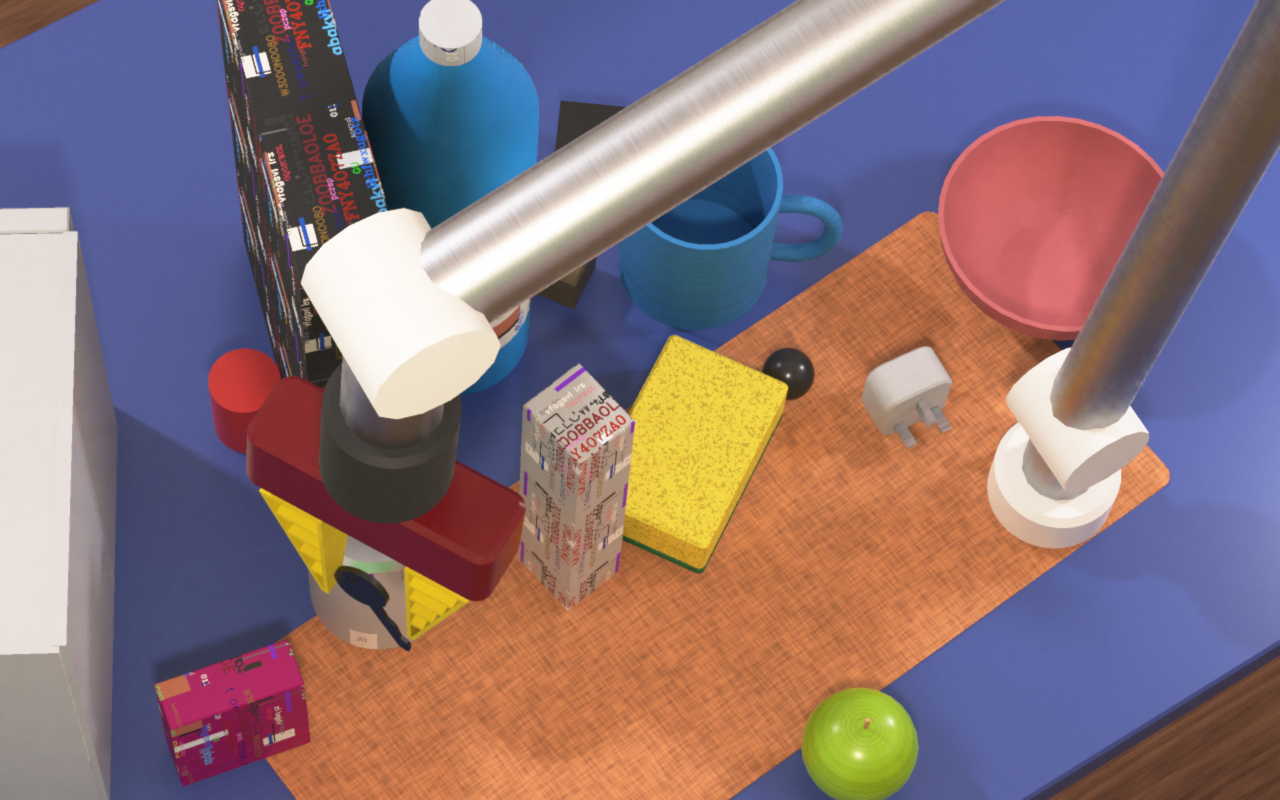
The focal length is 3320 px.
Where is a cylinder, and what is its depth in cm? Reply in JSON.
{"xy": [239, 393], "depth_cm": 177.6}
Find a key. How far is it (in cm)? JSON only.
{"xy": [370, 596], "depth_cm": 144.0}
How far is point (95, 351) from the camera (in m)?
1.702
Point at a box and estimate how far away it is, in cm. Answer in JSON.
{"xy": [234, 712], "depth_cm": 166.5}
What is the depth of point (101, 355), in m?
1.734
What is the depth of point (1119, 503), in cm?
182.8
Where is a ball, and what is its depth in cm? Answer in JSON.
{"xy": [791, 371], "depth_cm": 182.2}
